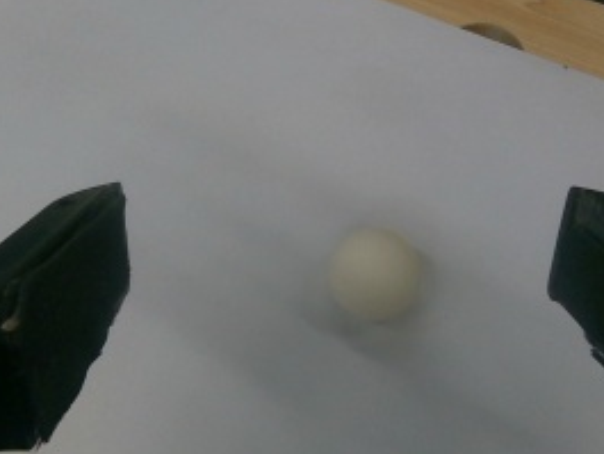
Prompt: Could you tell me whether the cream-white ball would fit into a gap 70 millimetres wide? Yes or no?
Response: yes

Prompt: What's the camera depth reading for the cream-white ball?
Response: Depth: 201 millimetres.

